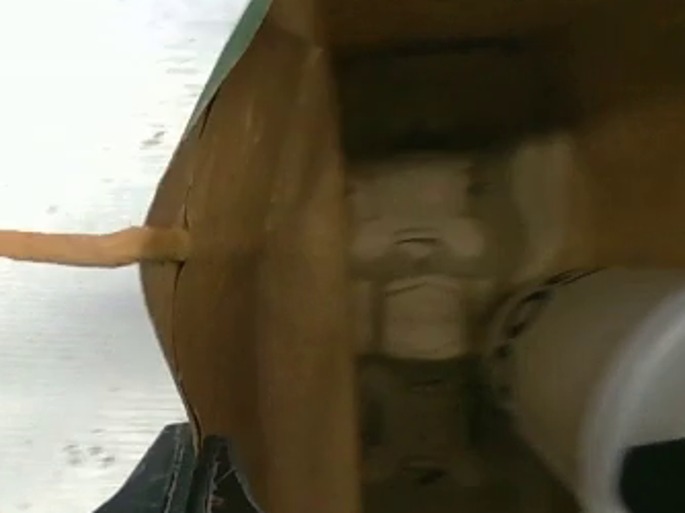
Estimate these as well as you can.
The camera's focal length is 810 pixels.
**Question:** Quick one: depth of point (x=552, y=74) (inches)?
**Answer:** 13.1 in

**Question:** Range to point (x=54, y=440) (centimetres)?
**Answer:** 36.1 cm

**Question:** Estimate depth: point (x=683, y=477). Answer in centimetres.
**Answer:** 15.4 cm

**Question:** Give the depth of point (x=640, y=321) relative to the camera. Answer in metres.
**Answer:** 0.193 m

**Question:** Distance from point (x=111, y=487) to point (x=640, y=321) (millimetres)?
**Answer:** 266 mm

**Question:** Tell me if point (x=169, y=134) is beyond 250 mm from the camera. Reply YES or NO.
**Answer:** YES

